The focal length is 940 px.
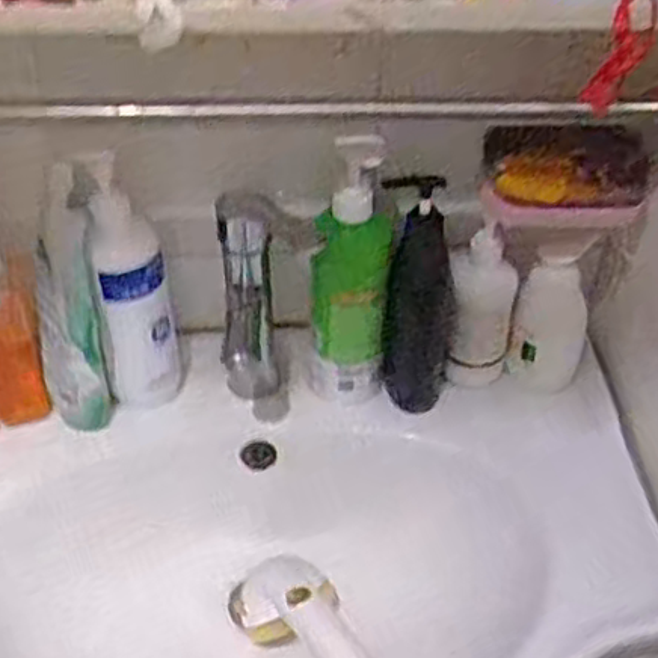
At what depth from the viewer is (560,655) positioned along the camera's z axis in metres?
0.763

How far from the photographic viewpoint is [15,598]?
0.754 metres

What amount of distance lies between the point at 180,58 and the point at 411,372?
342 millimetres

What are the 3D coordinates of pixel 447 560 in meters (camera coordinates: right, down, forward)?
(0.106, 0.206, 0.825)

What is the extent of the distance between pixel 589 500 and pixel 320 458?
242mm

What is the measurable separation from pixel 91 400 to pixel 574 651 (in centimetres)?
45.7

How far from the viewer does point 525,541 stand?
78.9cm

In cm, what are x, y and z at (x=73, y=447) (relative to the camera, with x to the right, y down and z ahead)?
(-23.0, 10.6, 83.8)

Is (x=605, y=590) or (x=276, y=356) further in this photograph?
(x=276, y=356)

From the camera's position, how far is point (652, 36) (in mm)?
587

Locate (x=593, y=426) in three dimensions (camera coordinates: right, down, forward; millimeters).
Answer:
(233, 86, 822)

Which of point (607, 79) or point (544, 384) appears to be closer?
point (607, 79)

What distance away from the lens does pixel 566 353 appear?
2.783 ft

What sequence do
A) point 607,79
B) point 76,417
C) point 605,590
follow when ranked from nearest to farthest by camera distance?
point 607,79 → point 605,590 → point 76,417

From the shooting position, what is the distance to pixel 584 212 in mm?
784

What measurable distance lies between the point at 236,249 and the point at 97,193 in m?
0.117

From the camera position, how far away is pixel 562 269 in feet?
2.657

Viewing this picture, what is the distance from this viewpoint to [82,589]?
797 millimetres

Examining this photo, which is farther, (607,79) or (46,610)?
(46,610)

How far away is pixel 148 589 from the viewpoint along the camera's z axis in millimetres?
833

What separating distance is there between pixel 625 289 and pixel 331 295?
0.856ft

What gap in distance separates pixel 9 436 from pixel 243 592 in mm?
245

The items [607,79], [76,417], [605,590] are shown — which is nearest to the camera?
[607,79]
